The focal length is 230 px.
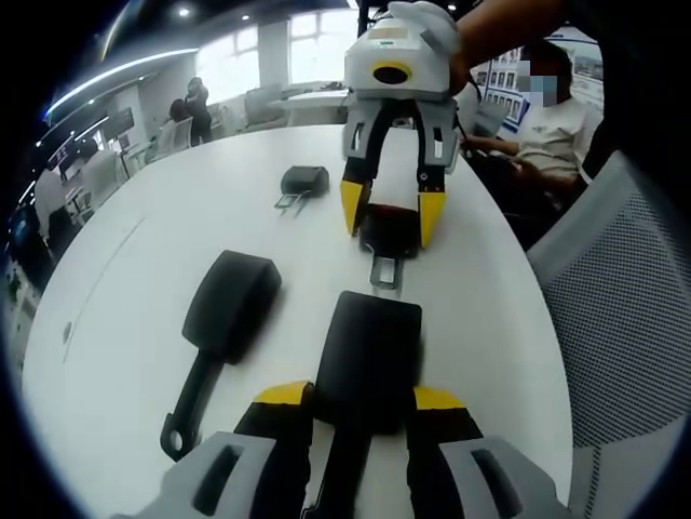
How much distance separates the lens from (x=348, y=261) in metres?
0.188

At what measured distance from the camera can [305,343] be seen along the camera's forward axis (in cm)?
14.1

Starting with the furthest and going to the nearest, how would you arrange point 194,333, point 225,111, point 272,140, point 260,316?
1. point 225,111
2. point 272,140
3. point 260,316
4. point 194,333

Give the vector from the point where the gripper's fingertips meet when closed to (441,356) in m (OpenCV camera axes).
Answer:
(0.052, -0.009, 0.020)

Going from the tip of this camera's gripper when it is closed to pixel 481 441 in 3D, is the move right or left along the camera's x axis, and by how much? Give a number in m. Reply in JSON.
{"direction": "right", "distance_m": 0.039}

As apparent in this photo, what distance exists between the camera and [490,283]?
0.576 ft

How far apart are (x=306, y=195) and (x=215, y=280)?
163 mm

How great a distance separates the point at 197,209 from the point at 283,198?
132 mm

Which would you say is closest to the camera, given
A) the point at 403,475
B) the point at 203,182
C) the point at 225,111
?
the point at 403,475

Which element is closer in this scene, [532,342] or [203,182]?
[532,342]

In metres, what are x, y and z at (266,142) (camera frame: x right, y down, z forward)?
(-0.208, -0.325, 0.442)

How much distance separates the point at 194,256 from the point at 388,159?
32.1 cm

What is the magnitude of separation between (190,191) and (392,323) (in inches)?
14.91

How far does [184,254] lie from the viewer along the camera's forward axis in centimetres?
19.2

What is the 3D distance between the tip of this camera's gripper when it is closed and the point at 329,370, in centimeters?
2.0

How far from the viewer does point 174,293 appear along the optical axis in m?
0.160

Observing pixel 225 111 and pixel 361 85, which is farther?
pixel 225 111

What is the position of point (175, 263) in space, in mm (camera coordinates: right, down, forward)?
(-185, -18, 185)

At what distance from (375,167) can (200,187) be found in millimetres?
299

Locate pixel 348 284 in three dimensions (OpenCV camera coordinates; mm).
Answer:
(-5, 4, 172)

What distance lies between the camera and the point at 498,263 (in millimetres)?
193

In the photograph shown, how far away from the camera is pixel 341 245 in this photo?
0.200 m

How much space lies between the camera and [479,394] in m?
0.117

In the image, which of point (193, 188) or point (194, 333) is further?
point (193, 188)

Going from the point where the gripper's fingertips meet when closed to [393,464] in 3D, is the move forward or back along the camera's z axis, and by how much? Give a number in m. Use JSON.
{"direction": "back", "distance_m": 0.022}

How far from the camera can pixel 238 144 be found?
46.1 cm

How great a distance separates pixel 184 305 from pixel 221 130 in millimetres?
4391
